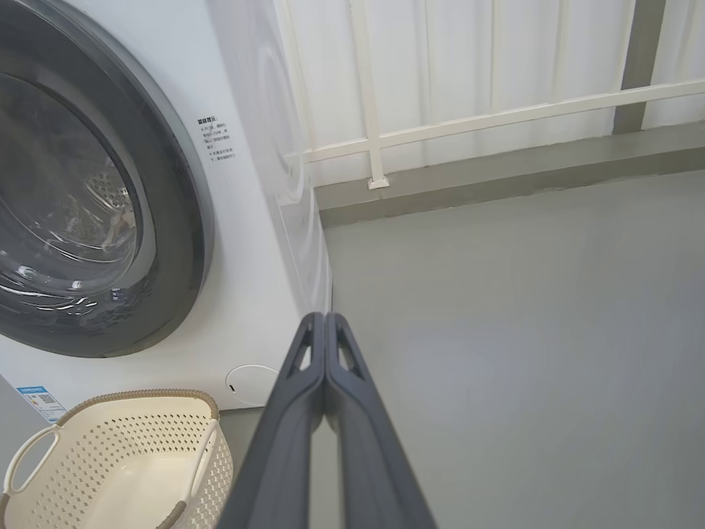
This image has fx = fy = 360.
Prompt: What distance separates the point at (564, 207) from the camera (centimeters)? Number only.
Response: 102.1

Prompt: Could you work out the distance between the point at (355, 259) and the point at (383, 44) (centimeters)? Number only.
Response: 62.3

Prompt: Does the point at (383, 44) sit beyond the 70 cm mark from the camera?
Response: Yes.

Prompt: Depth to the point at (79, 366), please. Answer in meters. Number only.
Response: 0.544

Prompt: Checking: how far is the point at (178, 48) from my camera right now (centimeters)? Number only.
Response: 32.6

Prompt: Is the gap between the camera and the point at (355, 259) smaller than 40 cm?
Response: No.

